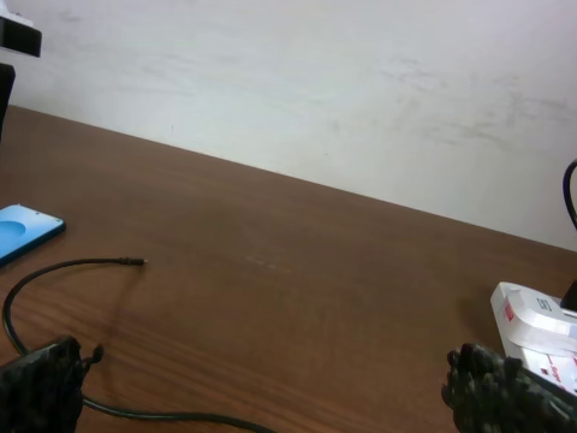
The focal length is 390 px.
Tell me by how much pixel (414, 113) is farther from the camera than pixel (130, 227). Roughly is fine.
around 120 mm
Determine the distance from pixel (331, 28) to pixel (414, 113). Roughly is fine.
around 164 mm
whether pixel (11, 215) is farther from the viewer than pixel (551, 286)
nope
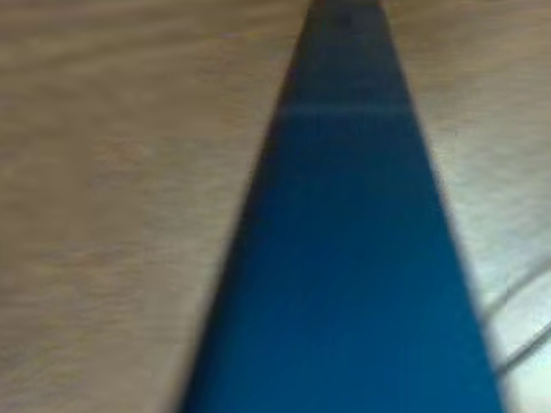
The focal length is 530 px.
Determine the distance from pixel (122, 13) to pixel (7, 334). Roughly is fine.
around 95 mm
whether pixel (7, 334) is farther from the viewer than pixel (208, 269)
nope
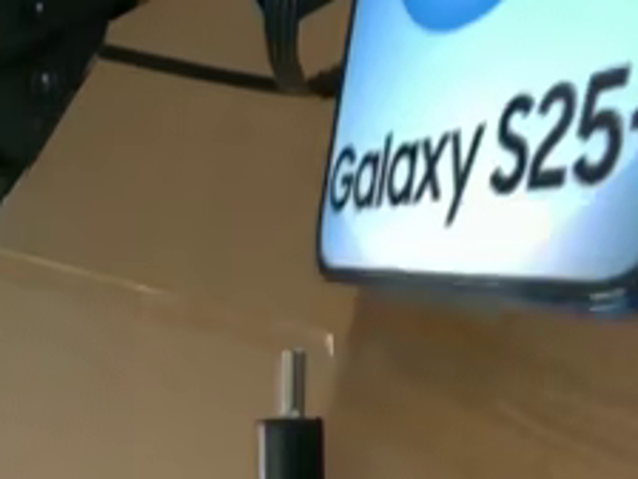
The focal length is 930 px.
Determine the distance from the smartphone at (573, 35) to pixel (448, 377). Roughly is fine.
around 598 mm
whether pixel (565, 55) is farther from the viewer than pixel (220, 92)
nope
